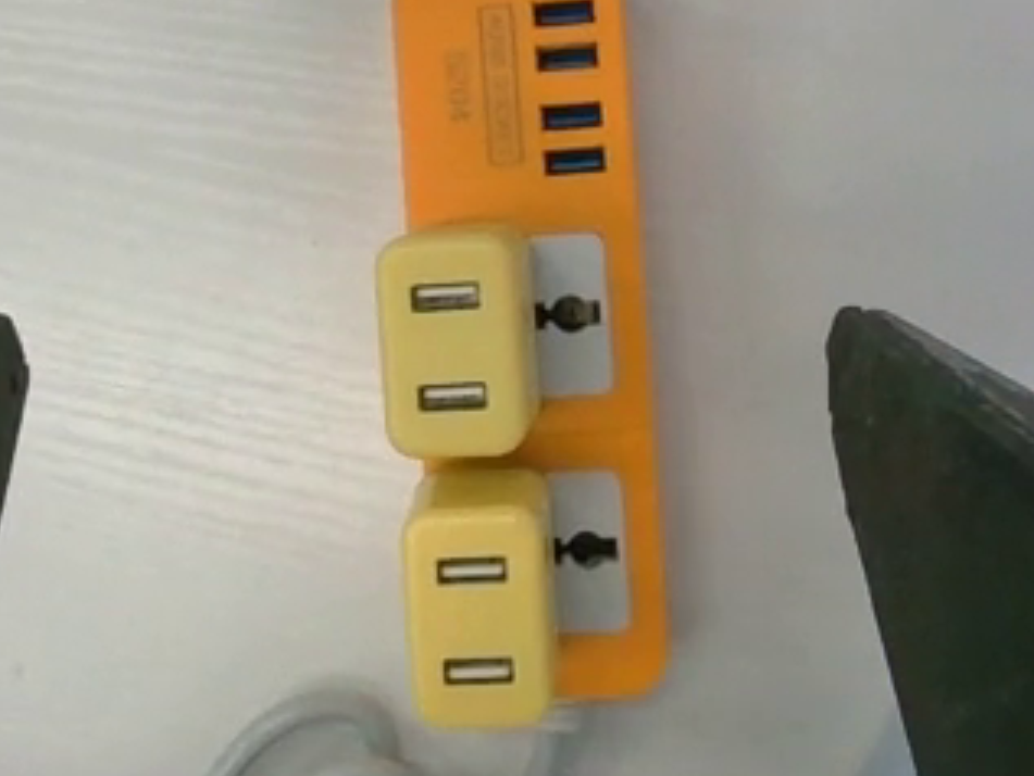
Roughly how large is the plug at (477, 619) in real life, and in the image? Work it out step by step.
True size: about 4.4 cm
Edge pixels: (477, 471), (477, 725)
Size in pixels = 725 - 471 = 254 px
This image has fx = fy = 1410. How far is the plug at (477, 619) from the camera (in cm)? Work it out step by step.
Distance from the camera = focal length * true size / size in pixels = 1410 * 4.4 / 254 = 24.4 cm
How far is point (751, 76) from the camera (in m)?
0.319
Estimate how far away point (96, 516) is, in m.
0.337
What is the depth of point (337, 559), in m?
0.330
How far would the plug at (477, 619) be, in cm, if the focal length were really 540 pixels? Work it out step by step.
Distance from the camera = focal length * true size / size in pixels = 540 * 4.4 / 254 = 9.4 cm
